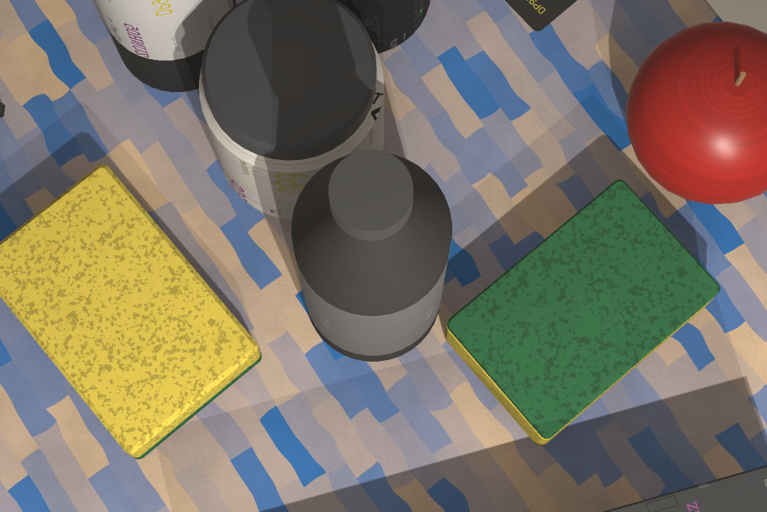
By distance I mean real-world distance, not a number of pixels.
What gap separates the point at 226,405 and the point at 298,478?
46 mm

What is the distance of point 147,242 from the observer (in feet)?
2.170

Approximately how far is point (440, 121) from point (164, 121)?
0.428 feet

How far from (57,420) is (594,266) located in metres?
0.249

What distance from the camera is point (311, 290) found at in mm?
582

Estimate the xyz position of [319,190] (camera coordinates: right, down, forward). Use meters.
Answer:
(-0.024, -0.025, 0.557)

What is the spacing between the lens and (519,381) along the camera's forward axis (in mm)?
639

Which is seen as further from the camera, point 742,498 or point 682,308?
point 682,308

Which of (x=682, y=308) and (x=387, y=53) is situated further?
(x=387, y=53)

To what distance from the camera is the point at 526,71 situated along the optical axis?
70.8 cm

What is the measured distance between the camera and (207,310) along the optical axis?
2.144 ft

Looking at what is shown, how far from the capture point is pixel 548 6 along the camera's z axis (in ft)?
2.348

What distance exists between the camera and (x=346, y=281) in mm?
554

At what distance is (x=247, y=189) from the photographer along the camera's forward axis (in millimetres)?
658

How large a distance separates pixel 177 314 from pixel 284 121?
0.359 ft

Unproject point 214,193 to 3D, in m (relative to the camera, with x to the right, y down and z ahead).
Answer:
(-0.079, -0.029, 0.693)

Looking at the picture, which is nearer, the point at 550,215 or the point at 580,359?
the point at 580,359
